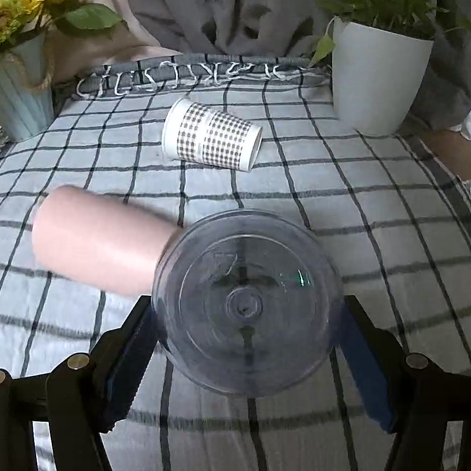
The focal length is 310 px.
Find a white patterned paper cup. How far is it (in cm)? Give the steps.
Location: (201, 134)
Endpoints: (164, 123), (256, 156)
Apparent size = √((256 - 164)² + (156 - 123)²) = 98 px
True size ≈ 10.1 cm
Distance from the camera = focal length × true size / apparent size = 310 × 10.1 / 98 = 31.9 cm
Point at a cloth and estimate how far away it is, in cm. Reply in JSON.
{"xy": [296, 459], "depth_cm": 14.6}
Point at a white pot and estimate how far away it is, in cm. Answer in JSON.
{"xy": [377, 68], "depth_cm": 32.5}
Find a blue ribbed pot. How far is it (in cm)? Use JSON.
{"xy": [22, 109], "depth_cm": 36.9}
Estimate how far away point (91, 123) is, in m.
0.424
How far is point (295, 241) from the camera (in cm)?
10.7
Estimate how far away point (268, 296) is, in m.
0.099
